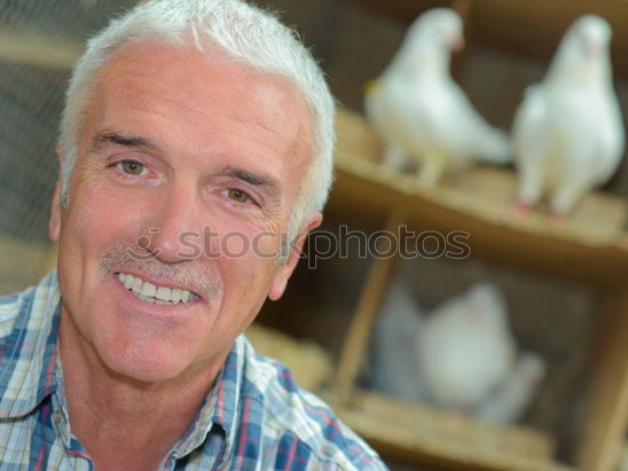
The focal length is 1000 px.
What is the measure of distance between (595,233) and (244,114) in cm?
83

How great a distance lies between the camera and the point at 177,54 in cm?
74

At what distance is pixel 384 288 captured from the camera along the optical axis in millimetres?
1498

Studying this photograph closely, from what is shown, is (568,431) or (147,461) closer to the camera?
(147,461)

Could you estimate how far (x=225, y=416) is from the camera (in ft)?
2.50

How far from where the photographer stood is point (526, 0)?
4.94 feet

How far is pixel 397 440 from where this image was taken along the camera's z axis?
55.4 inches

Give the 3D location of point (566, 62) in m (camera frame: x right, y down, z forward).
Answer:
(0.36, -0.25, 1.45)

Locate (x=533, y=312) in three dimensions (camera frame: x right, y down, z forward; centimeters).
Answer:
(39, 14, 179)

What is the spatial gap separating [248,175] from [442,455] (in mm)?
801

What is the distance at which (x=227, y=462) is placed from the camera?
777 millimetres

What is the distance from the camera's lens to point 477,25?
5.43ft

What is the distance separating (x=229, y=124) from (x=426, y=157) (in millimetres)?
793

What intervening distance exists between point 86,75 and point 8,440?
284 mm

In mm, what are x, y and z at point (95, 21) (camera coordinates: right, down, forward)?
(-286, -281, 1314)

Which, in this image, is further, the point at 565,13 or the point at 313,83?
the point at 565,13

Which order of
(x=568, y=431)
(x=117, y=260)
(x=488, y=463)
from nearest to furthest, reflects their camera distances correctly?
(x=117, y=260) → (x=488, y=463) → (x=568, y=431)

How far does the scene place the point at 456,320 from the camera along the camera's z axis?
1.57 meters

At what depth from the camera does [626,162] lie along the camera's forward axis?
177 centimetres

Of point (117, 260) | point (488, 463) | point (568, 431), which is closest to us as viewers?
point (117, 260)

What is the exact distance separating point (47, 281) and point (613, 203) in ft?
3.17

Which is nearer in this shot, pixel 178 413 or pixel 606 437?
pixel 178 413

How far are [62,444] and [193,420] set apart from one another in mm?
103
